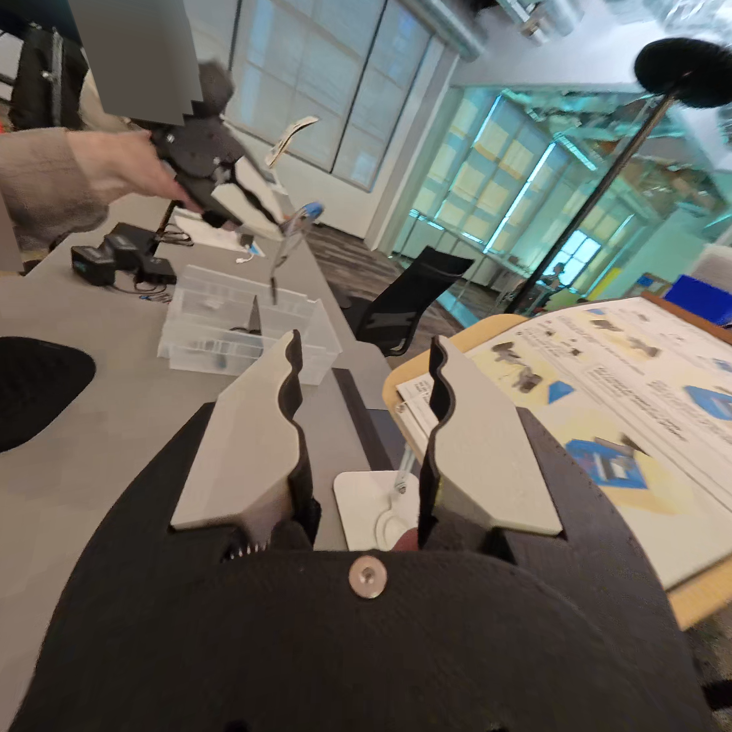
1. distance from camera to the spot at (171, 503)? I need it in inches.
Approx. 2.5 inches.
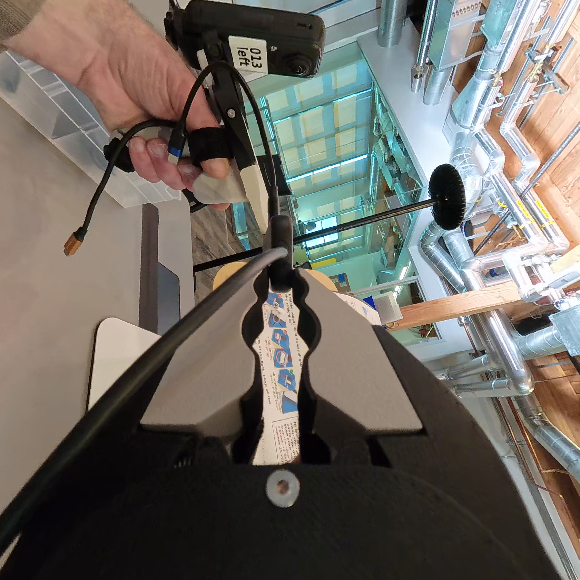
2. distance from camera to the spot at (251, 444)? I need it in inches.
Approx. 11.6 inches.
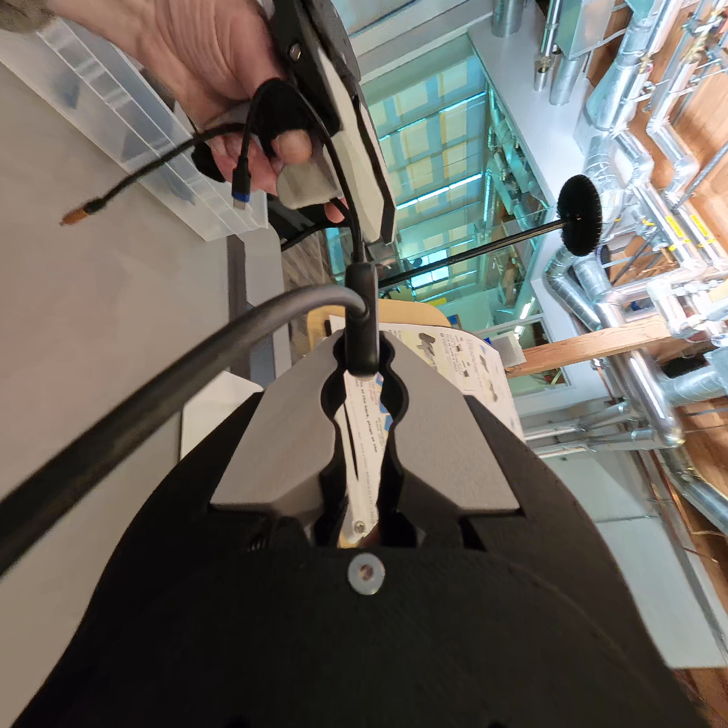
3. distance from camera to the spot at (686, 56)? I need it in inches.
Approx. 77.6 inches.
